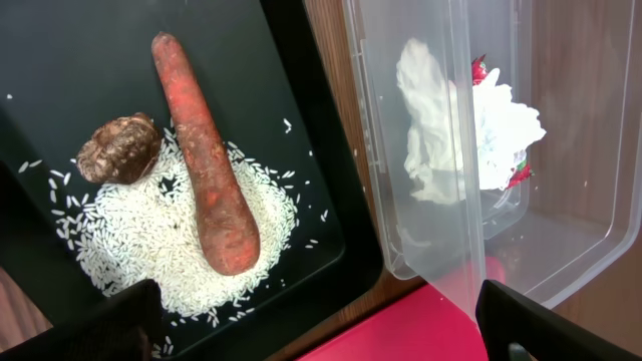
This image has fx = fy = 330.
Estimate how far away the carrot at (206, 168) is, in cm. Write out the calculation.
Real size ≈ 14.5 cm
Opposite edges: (161, 33), (241, 272)
Size in the image = √((241 − 161)² + (272 − 33)²) = 252 px
Depth = focal length × real size ÷ size in the image = 330 × 14.5 ÷ 252 = 19.0 cm
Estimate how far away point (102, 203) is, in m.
0.19
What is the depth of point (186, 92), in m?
0.18
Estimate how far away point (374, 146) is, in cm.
26.0
